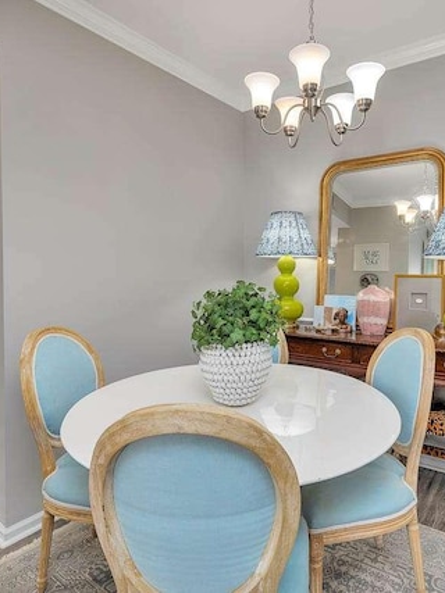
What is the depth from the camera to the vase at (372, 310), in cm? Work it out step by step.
Edge pixels: (374, 284), (374, 336)
Actual span across the line of sight ≈ 32.0 cm
Span in pixels = 336 - 284 = 52 px
Focal length ≈ 410 px
Distance = focal length · actual span / span in pixels = 410 · 32.0 / 52 = 252.3 cm
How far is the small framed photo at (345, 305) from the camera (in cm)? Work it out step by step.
Edge pixels: (351, 295), (351, 328)
Actual span across the line of sight ≈ 21.9 cm
Span in pixels = 328 - 295 = 33 px
Distance = focal length · actual span / span in pixels = 410 · 21.9 / 33 = 272.1 cm
